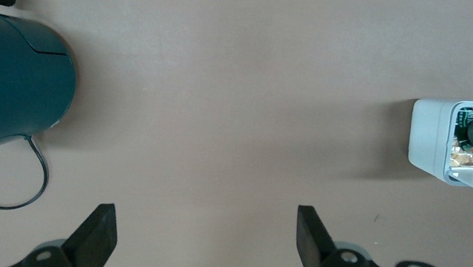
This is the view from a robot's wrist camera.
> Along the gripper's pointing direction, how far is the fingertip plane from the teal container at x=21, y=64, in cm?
29.9 centimeters.
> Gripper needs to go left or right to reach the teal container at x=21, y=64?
Left.
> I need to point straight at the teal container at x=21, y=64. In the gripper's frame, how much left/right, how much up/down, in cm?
Left: 29.4 centimeters and up: 10.1 centimeters.
